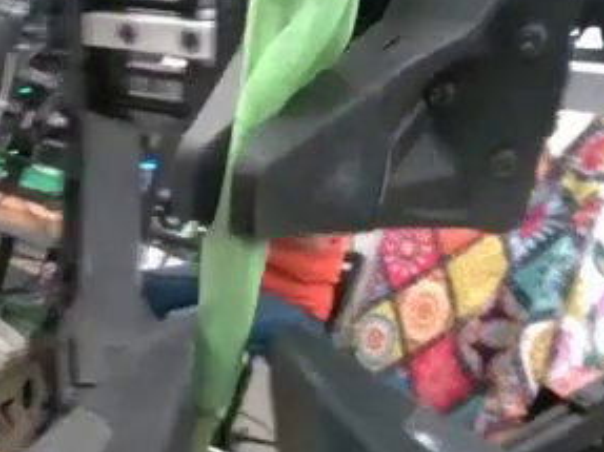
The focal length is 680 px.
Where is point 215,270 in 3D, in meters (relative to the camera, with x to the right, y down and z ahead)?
(-0.013, 0.007, 0.103)

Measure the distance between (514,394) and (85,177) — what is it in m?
2.48

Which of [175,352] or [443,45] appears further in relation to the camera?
[443,45]

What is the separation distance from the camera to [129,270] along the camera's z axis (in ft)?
1.26

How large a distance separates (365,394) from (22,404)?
0.34m

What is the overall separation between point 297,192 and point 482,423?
2.76 metres

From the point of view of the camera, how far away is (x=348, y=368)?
3.45 inches

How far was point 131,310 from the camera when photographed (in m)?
0.37

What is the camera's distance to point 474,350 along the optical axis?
282.9 centimetres

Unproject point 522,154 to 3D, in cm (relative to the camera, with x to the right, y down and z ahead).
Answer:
(4.3, -1.4, 14.7)

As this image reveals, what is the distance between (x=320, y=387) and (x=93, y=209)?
0.33 m

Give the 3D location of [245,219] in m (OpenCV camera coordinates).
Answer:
(-0.009, -0.001, 0.101)

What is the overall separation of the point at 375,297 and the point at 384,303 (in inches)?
3.08

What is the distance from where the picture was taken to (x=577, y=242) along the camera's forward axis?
2.61 meters

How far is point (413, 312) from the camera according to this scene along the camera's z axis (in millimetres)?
3158

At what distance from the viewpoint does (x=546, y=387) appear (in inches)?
99.72

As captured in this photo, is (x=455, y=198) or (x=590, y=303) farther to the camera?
(x=590, y=303)

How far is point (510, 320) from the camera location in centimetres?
273.6

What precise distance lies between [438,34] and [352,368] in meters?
0.06

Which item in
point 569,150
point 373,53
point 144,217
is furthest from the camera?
point 569,150

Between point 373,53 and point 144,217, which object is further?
point 144,217

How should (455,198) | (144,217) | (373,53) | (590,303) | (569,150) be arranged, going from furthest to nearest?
1. (569,150)
2. (590,303)
3. (144,217)
4. (455,198)
5. (373,53)

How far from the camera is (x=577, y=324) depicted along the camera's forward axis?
251.5 cm
